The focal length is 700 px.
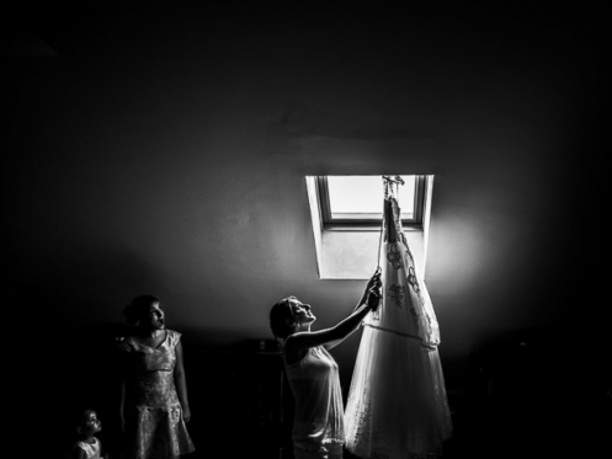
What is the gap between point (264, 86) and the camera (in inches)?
114

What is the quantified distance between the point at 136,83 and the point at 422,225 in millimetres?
1690

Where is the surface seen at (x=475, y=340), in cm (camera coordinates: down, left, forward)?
(66, -101, 410)

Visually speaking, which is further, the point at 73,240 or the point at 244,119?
the point at 73,240

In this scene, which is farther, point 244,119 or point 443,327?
point 443,327

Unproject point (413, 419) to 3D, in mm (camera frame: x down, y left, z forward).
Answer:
(824, -465, 3009)

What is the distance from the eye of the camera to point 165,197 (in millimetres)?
3487

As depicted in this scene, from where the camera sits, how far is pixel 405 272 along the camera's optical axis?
313 centimetres

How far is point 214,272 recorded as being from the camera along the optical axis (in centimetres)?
391

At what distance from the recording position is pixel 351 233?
12.9 feet

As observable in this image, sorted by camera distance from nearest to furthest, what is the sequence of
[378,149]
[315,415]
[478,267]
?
1. [315,415]
2. [378,149]
3. [478,267]

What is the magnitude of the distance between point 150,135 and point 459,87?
1.37 meters

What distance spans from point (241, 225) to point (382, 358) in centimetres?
105

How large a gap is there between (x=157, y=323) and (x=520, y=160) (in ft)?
6.42

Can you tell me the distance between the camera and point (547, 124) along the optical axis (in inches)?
115

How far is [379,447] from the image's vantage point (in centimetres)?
302

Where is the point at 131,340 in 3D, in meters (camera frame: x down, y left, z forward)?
(0.56, 0.88, 3.55)

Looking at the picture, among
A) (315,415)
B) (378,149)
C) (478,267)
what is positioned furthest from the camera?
(478,267)

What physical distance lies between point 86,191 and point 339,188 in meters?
1.33

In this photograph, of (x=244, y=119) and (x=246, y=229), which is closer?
(x=244, y=119)

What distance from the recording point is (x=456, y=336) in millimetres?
4094

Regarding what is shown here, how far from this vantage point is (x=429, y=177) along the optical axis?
11.3 feet

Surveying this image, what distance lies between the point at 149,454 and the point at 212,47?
6.52 feet
